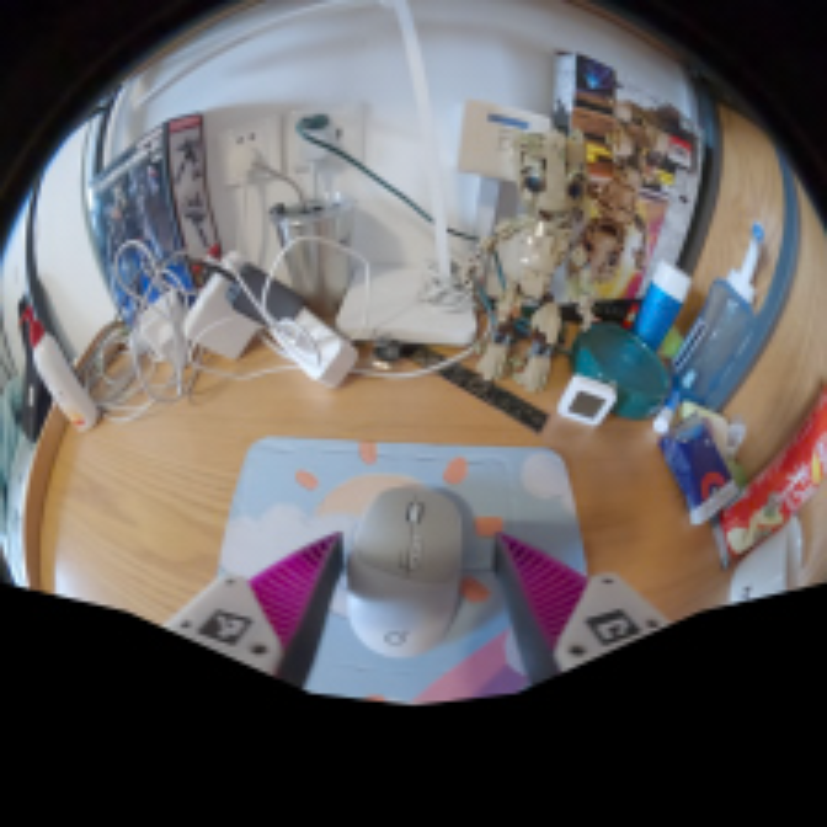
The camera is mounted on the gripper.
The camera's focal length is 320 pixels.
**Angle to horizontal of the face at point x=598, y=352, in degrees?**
About 7°.

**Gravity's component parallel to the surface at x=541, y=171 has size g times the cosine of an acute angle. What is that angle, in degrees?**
About 8°.

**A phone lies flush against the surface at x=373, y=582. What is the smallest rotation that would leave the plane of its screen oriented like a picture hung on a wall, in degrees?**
About 71°.

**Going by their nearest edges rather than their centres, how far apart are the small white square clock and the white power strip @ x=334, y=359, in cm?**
About 18.7 centimeters.

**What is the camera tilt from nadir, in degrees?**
About 37°.

